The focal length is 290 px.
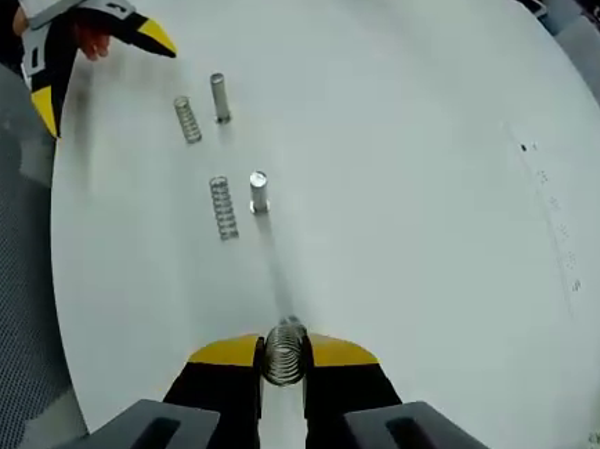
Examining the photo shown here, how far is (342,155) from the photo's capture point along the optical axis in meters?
0.272

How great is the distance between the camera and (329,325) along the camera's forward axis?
22.7cm

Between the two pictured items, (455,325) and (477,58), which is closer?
(455,325)

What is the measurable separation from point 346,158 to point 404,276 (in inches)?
4.81

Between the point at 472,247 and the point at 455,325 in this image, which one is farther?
the point at 472,247

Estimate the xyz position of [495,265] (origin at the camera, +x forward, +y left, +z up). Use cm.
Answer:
(26.2, -21.1, -4.6)

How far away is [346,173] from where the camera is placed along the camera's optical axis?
0.876 feet

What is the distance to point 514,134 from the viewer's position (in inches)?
12.81

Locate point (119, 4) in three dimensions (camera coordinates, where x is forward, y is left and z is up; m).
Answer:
(0.181, 0.168, 0.212)

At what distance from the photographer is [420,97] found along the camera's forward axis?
1.023 ft

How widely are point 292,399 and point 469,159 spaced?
307 mm

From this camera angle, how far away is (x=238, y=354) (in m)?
0.094

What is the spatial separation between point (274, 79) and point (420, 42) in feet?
0.811

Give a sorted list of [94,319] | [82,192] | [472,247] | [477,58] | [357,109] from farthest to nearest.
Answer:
[477,58] > [357,109] > [472,247] > [82,192] > [94,319]

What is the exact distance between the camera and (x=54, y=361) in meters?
0.195

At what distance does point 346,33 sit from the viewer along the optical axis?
0.330 meters

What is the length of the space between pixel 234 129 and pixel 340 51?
17.6cm

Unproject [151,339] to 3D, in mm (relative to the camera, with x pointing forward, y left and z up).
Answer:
(205, 119, -96)

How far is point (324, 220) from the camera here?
25.1 centimetres

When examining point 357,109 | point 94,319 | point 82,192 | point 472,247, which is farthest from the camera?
point 357,109

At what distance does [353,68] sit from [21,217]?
41.4 cm

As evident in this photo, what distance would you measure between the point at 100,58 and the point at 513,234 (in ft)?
1.862

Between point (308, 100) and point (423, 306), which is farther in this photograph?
point (308, 100)
